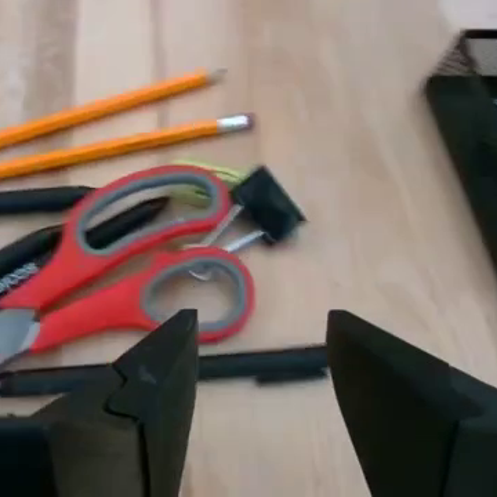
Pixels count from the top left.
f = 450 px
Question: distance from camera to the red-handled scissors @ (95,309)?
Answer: 6.7 inches

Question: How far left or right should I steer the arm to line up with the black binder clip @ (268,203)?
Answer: 0.4 inches to the right

